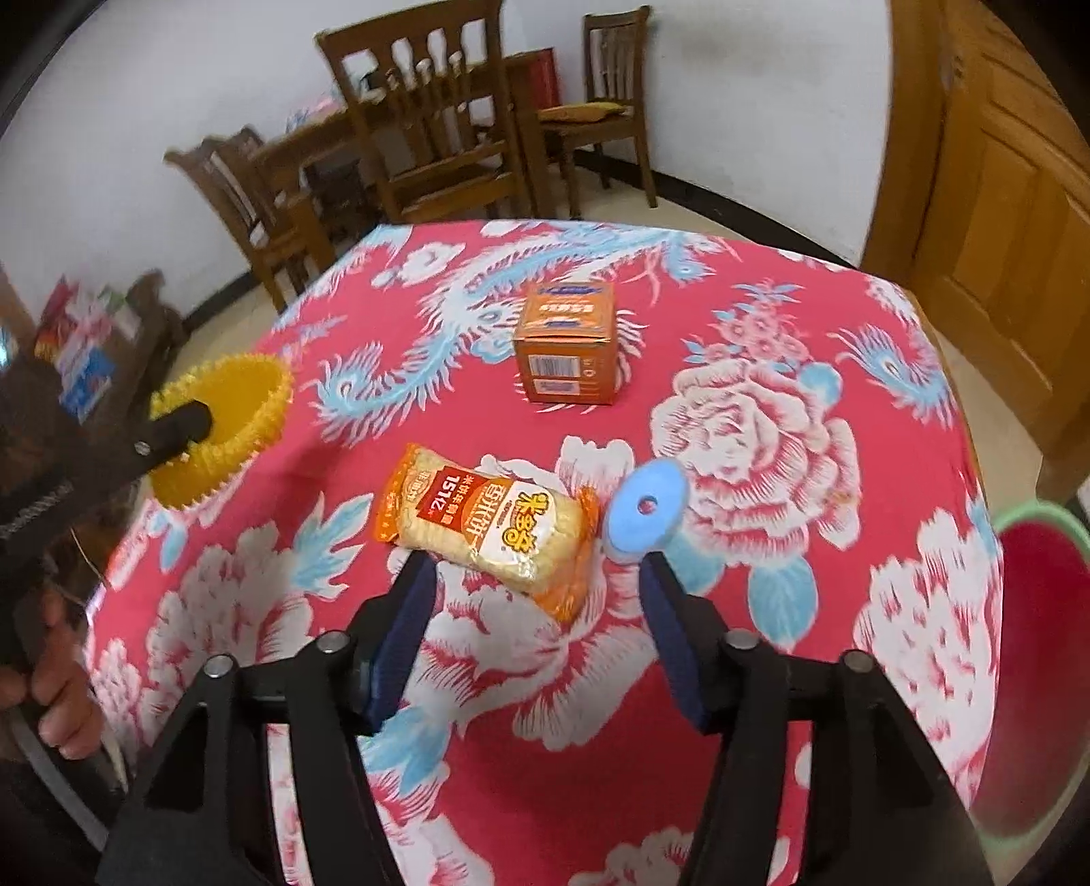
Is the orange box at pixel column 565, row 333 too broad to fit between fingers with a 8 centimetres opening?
no
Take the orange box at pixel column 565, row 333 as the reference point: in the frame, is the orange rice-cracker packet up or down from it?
down
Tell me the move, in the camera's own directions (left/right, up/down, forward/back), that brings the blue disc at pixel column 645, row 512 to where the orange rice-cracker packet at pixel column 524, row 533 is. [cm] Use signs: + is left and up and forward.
[+4.9, -0.5, -1.8]
